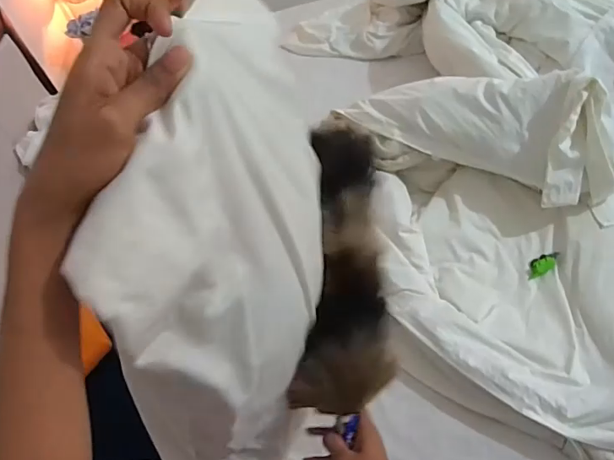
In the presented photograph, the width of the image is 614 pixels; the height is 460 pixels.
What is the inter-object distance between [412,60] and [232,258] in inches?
45.38

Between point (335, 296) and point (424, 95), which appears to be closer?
point (335, 296)

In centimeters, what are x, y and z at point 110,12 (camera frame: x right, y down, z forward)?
(-10.6, -12.3, 25.6)

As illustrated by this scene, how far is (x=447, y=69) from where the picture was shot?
3.852ft

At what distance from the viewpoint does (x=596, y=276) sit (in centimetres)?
85.6

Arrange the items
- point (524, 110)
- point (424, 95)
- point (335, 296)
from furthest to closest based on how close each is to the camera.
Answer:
point (424, 95)
point (524, 110)
point (335, 296)

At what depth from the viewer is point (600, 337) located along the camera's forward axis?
79.7 centimetres

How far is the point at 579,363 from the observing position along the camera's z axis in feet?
2.609

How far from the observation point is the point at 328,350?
1.793 ft

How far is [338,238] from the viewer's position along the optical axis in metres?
0.569

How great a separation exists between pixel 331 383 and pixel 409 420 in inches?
14.34

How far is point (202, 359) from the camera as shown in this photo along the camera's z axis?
376mm

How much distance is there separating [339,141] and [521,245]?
528 mm

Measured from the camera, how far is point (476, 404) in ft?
2.675

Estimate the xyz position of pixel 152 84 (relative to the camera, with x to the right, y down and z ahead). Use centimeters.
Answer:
(-8.4, -8.1, 26.9)

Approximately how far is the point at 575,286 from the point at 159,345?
2.644ft

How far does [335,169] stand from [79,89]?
1.227 feet

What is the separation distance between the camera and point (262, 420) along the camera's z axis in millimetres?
558

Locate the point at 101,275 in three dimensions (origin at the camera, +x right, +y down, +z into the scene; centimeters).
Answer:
(-10.7, 2.2, 25.5)

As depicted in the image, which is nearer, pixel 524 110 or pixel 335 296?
pixel 335 296

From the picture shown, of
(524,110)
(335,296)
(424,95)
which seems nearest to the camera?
(335,296)

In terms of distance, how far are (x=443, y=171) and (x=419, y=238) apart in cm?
17.7
